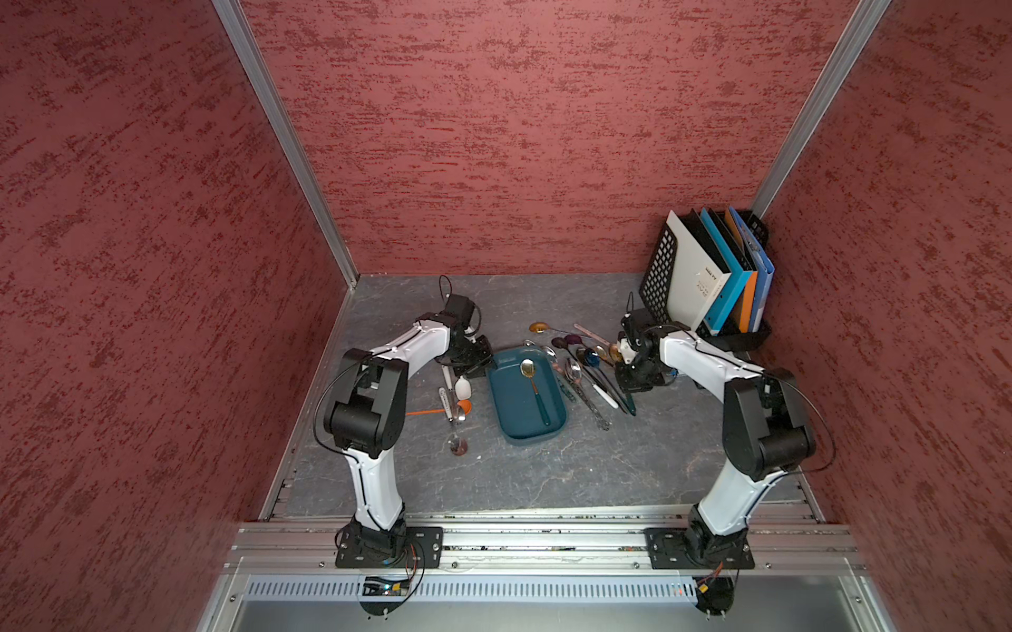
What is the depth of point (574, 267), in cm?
124.5
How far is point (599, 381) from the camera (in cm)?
99.4
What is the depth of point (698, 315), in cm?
92.2
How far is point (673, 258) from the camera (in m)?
0.970
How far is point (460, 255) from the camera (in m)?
1.199
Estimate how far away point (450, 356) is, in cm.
82.2
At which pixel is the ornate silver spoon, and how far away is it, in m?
(573, 368), 0.984 m
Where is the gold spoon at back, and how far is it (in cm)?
(541, 327), 111.3 cm
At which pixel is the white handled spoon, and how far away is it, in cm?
(595, 387), 97.3 cm
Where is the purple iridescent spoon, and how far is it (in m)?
(563, 343), 1.069 m
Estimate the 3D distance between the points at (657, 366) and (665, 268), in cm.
35.4
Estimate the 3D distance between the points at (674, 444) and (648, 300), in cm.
42.4
